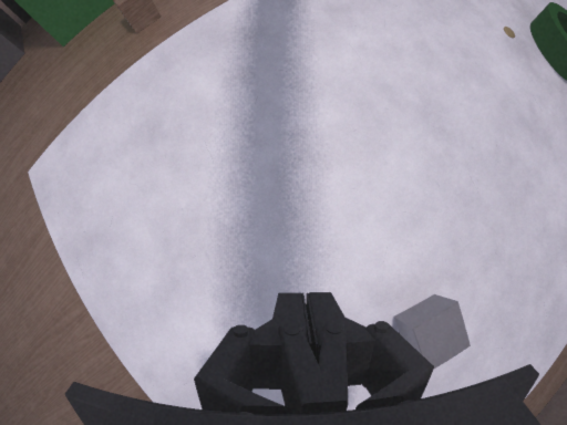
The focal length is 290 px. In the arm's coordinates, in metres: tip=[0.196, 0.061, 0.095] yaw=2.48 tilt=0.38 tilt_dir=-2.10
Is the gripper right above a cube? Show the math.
Cube: at (434, 329)
Where the gripper would land: (299, 284)
Error right in the image: about 0.088 m
Error up in the image: about -0.029 m
Image right, in the arm's axes = (cos(yaw), sin(yaw)) = (cos(2.48), sin(2.48)) = (-0.789, 0.614)
Image up, in the arm's axes = (-sin(yaw), cos(yaw)) = (-0.614, -0.789)
Move = error right * image right + error up * image up = 0.088 * (-0.789, 0.614) + (-0.029) * (-0.614, -0.789) = (-0.052, 0.077) m
New position = tip + move = (0.196, 0.061) + (-0.052, 0.077) = (0.144, 0.138) m
Length of the move = sqrt((-0.052)^2 + 0.077^2) = 0.093 m
Lined up (within 0.02 m)? 0.093 >= 0.02, so no
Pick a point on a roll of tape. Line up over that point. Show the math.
Roll of tape: at (549, 38)
Where the gripper would land: (299, 284)
Error right in the image: about 0.327 m
Error up in the image: about 0.270 m
Image right, in the arm's axes = (cos(yaw), sin(yaw)) = (cos(2.48), sin(2.48)) = (-0.789, 0.614)
Image up, in the arm's axes = (-sin(yaw), cos(yaw)) = (-0.614, -0.789)
Move = error right * image right + error up * image up = 0.327 * (-0.789, 0.614) + 0.270 * (-0.614, -0.789) = (-0.424, -0.012) m
New position = tip + move = (0.196, 0.061) + (-0.424, -0.012) = (-0.228, 0.049) m
Length of the move = sqrt((-0.424)^2 + (-0.012)^2) = 0.424 m
Already lined up (within 0.02 m)? 0.424 >= 0.02, so no
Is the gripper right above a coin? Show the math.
Coin: at (508, 32)
Where the gripper would land: (299, 284)
Error right in the image: about 0.270 m
Error up in the image: about 0.277 m
Image right, in the arm's axes = (cos(yaw), sin(yaw)) = (cos(2.48), sin(2.48)) = (-0.789, 0.614)
Image up, in the arm's axes = (-sin(yaw), cos(yaw)) = (-0.614, -0.789)
Move = error right * image right + error up * image up = 0.270 * (-0.789, 0.614) + 0.277 * (-0.614, -0.789) = (-0.383, -0.053) m
New position = tip + move = (0.196, 0.061) + (-0.383, -0.053) = (-0.187, 0.008) m
Length of the move = sqrt((-0.383)^2 + (-0.053)^2) = 0.387 m
Lined up (within 0.02 m)? 0.387 >= 0.02, so no
